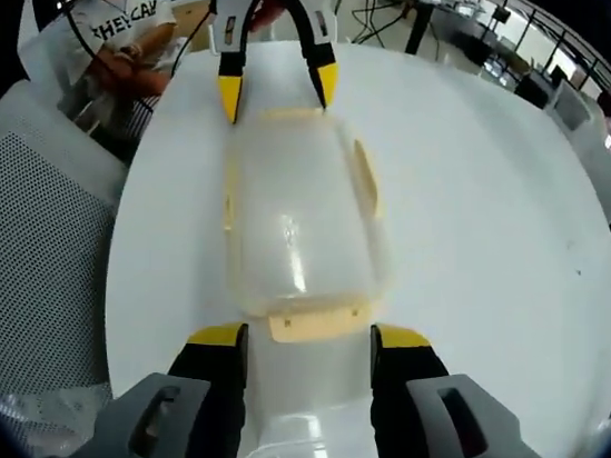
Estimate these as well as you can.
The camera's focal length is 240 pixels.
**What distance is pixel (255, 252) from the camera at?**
It's 16.0 cm away.

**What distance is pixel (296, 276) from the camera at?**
It's 15.6 cm away.

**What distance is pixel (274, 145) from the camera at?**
It's 20.3 cm away.

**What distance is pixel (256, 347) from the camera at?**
It's 13.4 cm away.

